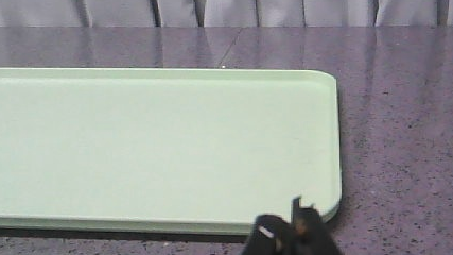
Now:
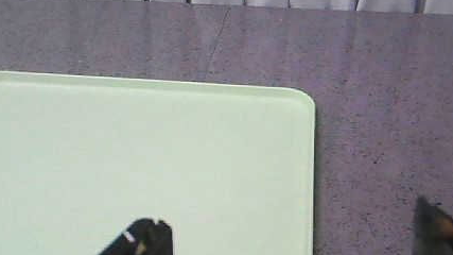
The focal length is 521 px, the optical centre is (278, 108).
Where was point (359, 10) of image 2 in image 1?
[378, 24]
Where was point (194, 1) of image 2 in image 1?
[207, 24]
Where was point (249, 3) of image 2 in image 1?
[263, 24]
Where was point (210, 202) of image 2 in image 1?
[218, 159]
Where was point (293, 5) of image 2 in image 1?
[308, 24]
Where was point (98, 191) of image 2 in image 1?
[87, 153]
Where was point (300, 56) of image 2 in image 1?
[318, 56]
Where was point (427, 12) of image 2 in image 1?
[450, 22]
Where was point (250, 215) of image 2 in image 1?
[265, 168]
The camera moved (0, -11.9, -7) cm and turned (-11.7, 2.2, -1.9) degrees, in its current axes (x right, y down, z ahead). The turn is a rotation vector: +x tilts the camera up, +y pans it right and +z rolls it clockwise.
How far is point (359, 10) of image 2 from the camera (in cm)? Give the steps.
Same point in image 1: (378, 24)
Lens distortion: small
Without the rotation = (378, 24) rotated by (11.7, -2.2, 1.9) degrees = (367, -86)
Disparity in y = -86 − 10 = -96 px
Pixels from centre = -86 − 108 = -194 px
Depth = (focal length × move down − pixels from centre × move ahead) / disparity = (521 × (-11.9) − (-194) × (-7)) / (-96) = (-6199.9 − 1358) / (-96) = -7557.9 / (-96) = 78.7 cm
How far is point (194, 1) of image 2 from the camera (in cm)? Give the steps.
Same point in image 1: (207, 24)
Lens distortion: small
Without the rotation = (207, 24) rotated by (11.7, -2.2, 1.9) degrees = (187, -94)
Disparity in y = -94 − 1 = -95 px
Pixels from centre = -94 − 108 = -202 px
Depth = (focal length × move down − pixels from centre × move ahead) / disparity = (521 × (-11.9) − (-202) × (-7)) / (-95) = (-6199.9 − 1414) / (-95) = -7613.9 / (-95) = 80.1 cm
